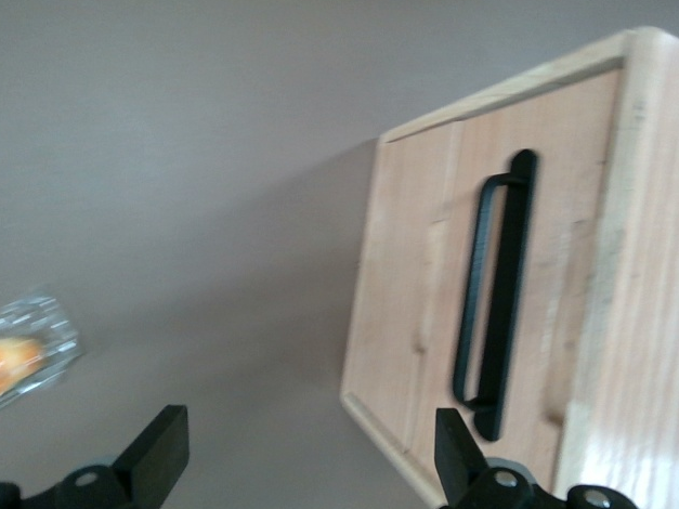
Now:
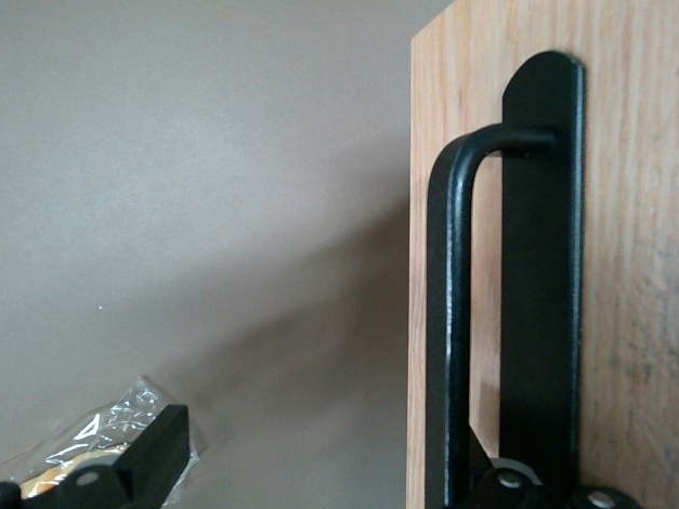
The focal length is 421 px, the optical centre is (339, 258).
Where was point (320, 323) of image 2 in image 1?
[197, 267]
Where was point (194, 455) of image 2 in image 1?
[73, 355]
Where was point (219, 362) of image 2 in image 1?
[108, 284]
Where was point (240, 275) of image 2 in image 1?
[136, 219]
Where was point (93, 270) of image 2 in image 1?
[13, 194]
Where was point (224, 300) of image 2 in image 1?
[120, 236]
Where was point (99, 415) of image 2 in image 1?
out of view
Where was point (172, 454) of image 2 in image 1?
on the gripper
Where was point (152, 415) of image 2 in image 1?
[44, 317]
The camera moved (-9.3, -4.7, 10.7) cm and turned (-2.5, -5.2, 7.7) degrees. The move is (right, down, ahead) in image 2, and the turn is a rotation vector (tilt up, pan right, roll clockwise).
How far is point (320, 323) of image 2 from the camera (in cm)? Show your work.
In image 1: (197, 267)
Lens distortion: small
With the camera's turn undone = (197, 267) rotated by (2.5, 5.2, -7.7) degrees = (240, 265)
Parallax in x = 240 − 320 = -80 px
Pixels from centre = 240 − 339 = -99 px
Depth = (focal length × move right − pixels from centre × move ahead) / parallax = (421 × (-9.3) − (-99) × 10.7) / (-80) = (-3915.3 − (-1059.3)) / (-80) = -2856 / (-80) = 35.7 cm
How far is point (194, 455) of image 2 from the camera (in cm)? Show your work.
In image 1: (73, 355)
Lens distortion: small
With the camera's turn undone = (73, 355) rotated by (2.5, 5.2, -7.7) degrees = (139, 362)
Parallax in y = 362 − 455 = -93 px
Pixels from centre = 362 − 258 = 104 px
Depth = (focal length × move down − pixels from centre × move ahead) / parallax = (421 × (-4.7) − 104 × 10.7) / (-93) = (-1978.7 − 1112.8) / (-93) = -3091.5 / (-93) = 33.2 cm
